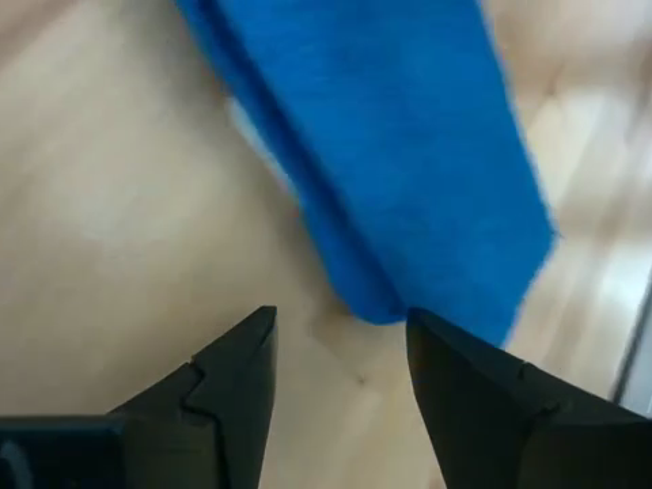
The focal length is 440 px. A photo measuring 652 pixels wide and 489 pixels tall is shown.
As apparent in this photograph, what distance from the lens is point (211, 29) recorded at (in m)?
0.094

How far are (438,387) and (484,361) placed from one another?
1.4 centimetres

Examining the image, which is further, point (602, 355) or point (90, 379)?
point (602, 355)

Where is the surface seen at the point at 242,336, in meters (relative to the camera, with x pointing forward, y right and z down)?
(0.086, -0.017, 0.018)

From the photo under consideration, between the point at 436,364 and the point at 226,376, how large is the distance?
4.2 centimetres

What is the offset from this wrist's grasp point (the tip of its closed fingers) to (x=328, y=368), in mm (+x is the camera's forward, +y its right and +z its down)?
(20, -4, 17)

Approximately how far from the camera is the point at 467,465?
0.076 meters

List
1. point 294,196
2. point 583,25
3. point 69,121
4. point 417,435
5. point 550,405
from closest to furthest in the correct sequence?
point 550,405 < point 69,121 < point 294,196 < point 417,435 < point 583,25

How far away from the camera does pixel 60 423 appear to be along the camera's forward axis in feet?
0.112

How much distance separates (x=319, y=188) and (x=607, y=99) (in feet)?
0.701

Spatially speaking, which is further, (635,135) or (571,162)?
(635,135)

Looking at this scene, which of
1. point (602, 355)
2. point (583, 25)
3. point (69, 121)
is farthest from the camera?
point (602, 355)

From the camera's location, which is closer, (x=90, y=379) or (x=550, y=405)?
(x=550, y=405)

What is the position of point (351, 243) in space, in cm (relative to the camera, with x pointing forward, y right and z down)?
(10.9, 0.6, 0.0)

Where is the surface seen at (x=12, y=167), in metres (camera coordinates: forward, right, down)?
(0.077, -0.057, -0.014)

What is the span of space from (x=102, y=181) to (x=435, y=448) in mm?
87

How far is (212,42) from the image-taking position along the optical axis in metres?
0.095

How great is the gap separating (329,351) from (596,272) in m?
0.195

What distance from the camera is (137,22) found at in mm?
89

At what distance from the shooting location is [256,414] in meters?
0.079

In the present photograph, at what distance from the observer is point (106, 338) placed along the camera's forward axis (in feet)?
0.294

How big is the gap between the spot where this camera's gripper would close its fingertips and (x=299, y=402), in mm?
31

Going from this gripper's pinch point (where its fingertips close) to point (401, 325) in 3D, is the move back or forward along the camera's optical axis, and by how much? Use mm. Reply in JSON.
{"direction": "forward", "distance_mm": 40}

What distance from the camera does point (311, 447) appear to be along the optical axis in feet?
0.421

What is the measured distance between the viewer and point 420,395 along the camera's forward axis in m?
0.097

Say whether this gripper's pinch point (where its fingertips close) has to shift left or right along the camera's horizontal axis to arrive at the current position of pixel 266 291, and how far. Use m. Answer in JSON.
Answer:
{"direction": "left", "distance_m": 0.020}

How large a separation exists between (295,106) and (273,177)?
0.93 inches
